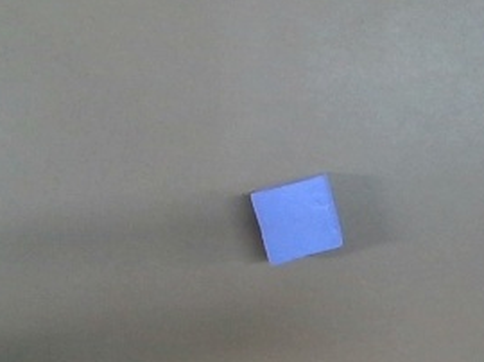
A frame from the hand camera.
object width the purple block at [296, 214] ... 2.4 inches
